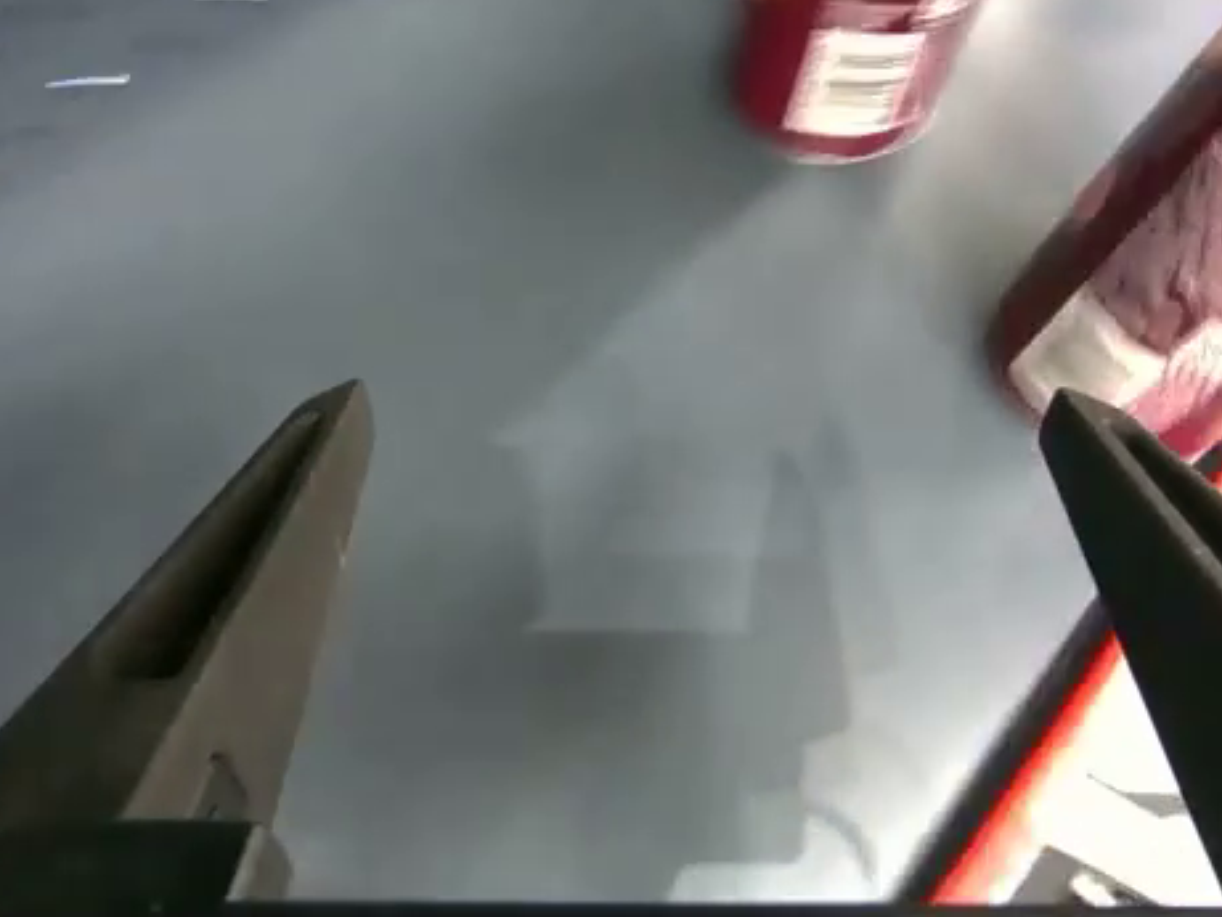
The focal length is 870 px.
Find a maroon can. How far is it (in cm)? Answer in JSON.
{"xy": [852, 27], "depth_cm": 21.5}
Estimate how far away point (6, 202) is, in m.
0.238
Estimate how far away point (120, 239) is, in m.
0.235
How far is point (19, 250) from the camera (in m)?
0.232
